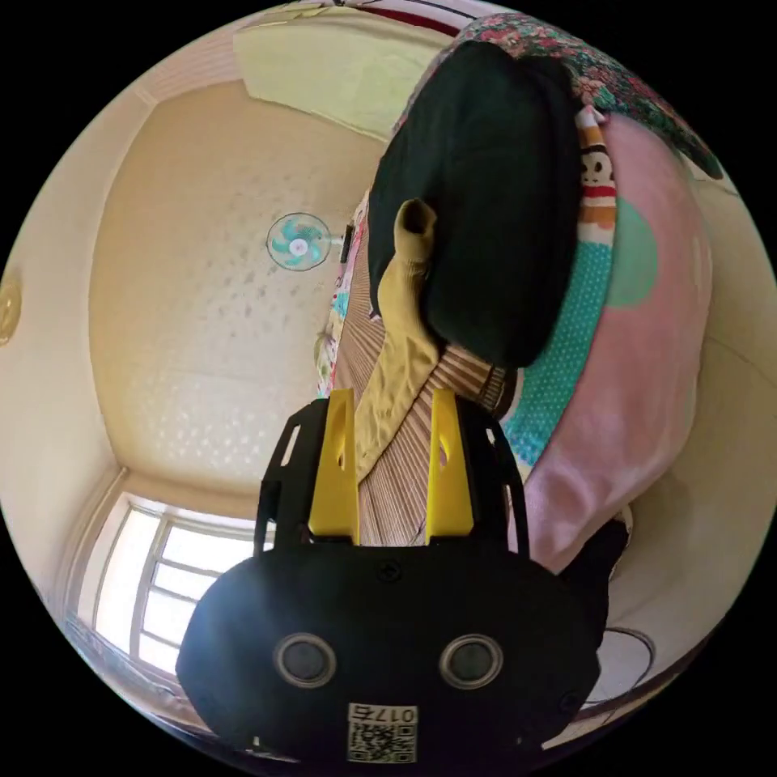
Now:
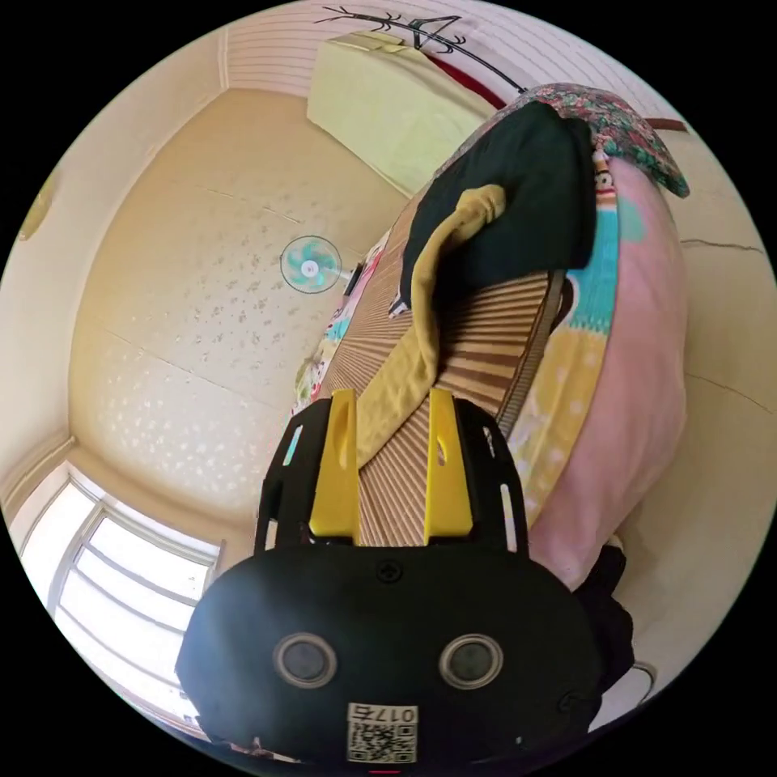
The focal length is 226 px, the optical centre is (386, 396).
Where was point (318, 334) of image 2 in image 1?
[325, 305]
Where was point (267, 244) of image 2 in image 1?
[250, 232]
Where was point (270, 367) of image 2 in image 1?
[288, 349]
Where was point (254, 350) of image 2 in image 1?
[268, 337]
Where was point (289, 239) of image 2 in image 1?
[270, 221]
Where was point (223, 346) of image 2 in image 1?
[238, 342]
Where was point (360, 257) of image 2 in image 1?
[348, 218]
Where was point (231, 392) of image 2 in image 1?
[258, 382]
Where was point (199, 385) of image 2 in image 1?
[226, 384]
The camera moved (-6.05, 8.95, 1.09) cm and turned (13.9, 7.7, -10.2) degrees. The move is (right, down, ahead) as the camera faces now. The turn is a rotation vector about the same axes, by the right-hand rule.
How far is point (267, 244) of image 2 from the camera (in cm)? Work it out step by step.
Match in image 1: (250, 232)
Lens distortion: too large to triangulate
Depth ~ 121.5 cm
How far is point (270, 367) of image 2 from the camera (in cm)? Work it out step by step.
Match in image 1: (288, 349)
Lens distortion: too large to triangulate
Depth ~ 145.9 cm
